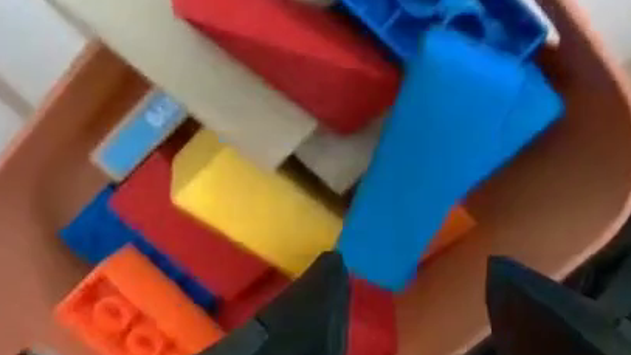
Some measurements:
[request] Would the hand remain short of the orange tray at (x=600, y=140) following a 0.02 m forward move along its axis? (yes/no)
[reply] yes
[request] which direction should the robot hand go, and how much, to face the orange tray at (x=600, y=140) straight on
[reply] right by 0.06 m, then up by 0.02 m
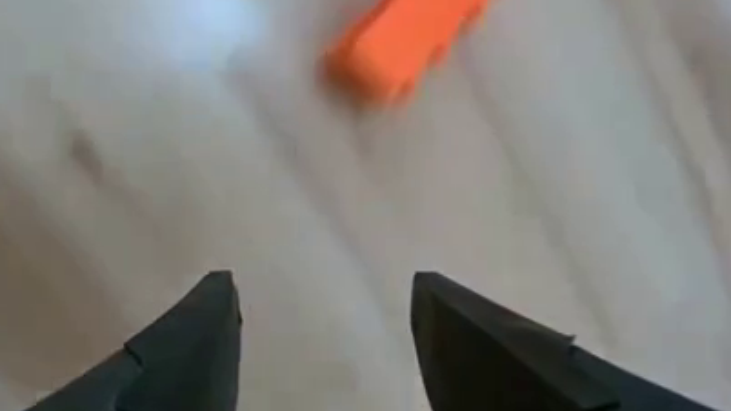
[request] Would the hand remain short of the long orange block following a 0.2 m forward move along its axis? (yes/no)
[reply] no
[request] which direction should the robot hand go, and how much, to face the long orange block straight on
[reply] right by 0.03 m, then up by 0.05 m
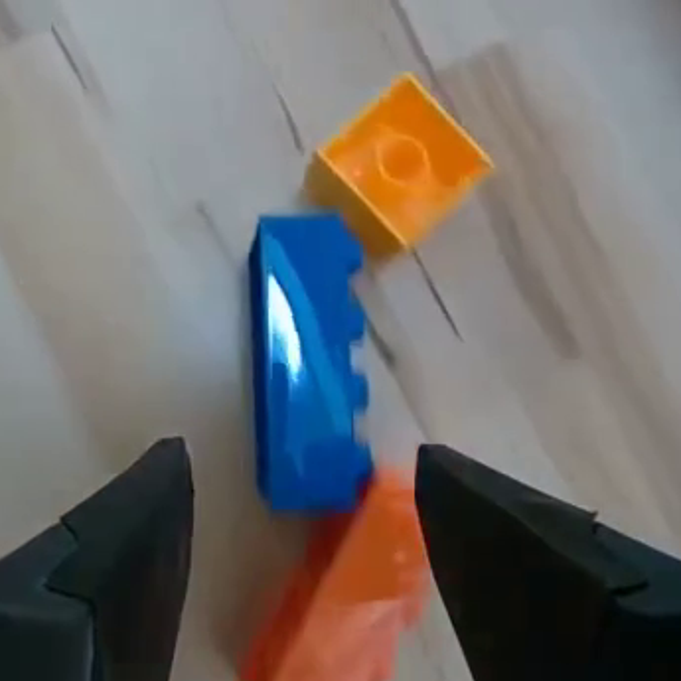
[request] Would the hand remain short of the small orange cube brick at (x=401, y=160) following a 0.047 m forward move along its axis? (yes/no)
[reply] yes
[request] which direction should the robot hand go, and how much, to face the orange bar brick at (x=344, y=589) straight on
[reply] right by 0.01 m, then down by 0.04 m
